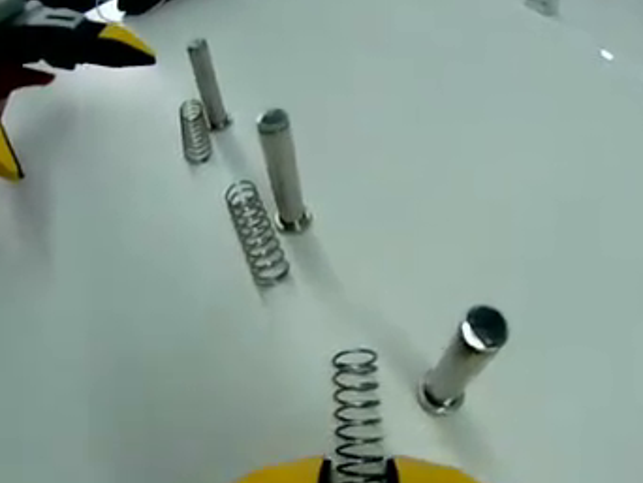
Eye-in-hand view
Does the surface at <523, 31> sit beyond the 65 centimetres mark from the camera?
no

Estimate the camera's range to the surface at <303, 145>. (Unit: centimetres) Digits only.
21.4

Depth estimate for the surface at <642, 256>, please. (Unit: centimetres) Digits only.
15.3

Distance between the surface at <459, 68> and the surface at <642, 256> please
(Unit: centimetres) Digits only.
18.3

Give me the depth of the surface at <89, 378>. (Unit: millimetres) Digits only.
142

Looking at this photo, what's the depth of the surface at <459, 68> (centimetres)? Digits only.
26.0

